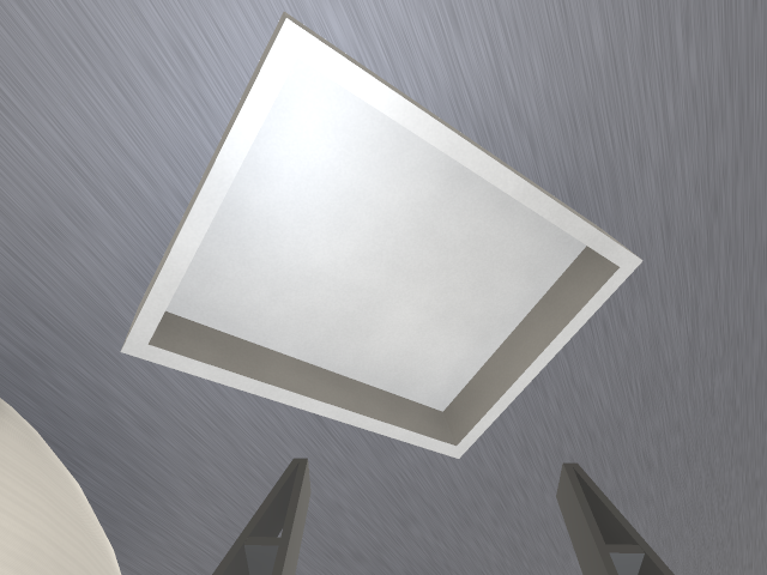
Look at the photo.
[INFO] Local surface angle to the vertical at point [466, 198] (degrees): 90 deg
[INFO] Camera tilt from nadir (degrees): 34 deg
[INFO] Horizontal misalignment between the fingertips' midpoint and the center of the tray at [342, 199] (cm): 2.8 cm
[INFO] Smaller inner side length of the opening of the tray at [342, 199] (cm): 8.5 cm
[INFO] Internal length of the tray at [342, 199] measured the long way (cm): 11.2 cm
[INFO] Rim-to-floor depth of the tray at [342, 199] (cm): 1.8 cm
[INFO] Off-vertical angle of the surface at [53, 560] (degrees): 16 deg
